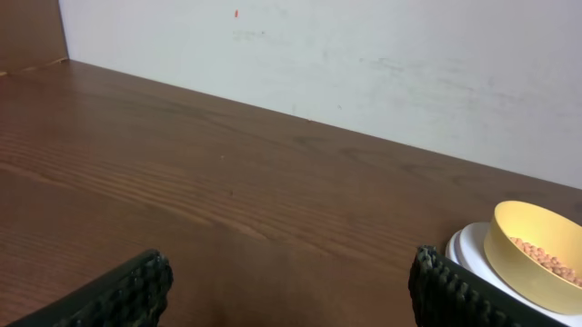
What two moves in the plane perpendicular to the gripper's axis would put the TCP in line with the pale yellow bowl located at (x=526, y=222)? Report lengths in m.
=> Shift 0.265 m right and 0.134 m down.
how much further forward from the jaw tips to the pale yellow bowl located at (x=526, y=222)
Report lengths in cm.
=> 20.1 cm.
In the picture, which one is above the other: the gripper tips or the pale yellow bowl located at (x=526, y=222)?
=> The pale yellow bowl located at (x=526, y=222) appears above the gripper tips in the picture.
